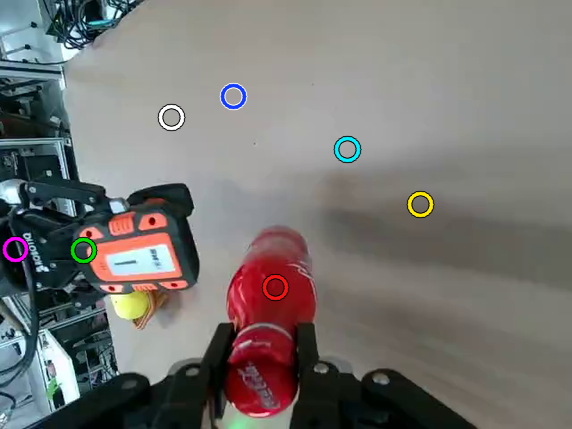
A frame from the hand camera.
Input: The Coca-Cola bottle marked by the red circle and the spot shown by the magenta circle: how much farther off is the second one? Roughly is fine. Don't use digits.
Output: One hundred thirty-three millimetres
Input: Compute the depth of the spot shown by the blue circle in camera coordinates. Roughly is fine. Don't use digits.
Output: Five hundred fifty-one millimetres
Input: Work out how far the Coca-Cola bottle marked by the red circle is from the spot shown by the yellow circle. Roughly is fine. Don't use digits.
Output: Two hundred fifty-five millimetres
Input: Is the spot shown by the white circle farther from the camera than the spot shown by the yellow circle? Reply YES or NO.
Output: YES
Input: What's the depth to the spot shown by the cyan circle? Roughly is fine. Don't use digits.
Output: Four hundred twenty-five millimetres
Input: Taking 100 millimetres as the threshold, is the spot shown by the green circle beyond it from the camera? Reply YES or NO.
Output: YES
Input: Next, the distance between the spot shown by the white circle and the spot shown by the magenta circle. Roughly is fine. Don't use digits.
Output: Four hundred forty-nine millimetres
